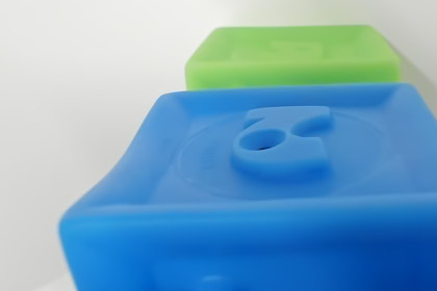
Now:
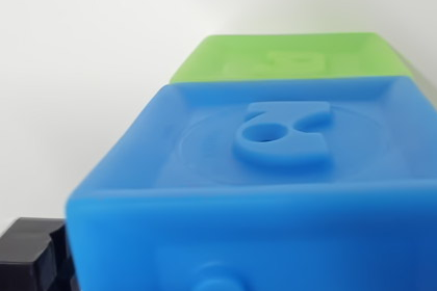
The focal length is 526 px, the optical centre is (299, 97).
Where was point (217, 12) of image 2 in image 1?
[226, 7]
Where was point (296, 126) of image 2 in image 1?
moved
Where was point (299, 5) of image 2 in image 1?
[300, 0]
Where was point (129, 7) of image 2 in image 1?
[146, 2]
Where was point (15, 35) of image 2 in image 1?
[41, 28]
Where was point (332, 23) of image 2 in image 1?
[330, 16]
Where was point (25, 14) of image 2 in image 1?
[51, 8]
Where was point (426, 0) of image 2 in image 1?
out of view
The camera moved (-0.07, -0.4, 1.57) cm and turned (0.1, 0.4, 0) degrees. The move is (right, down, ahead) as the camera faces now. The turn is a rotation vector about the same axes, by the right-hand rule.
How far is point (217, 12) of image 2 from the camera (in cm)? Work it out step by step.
Same point in image 1: (226, 7)
Lens distortion: small
Without the rotation = (226, 7) rotated by (-0.1, -0.4, 0) degrees = (222, 8)
Shift in x = 222 - 217 = 5 px, too small to triangulate
Depth by eye: about 16.4 cm
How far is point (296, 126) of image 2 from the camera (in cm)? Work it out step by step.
Same point in image 1: it moved, so can't triangulate
Depth by eye: about 8.7 cm
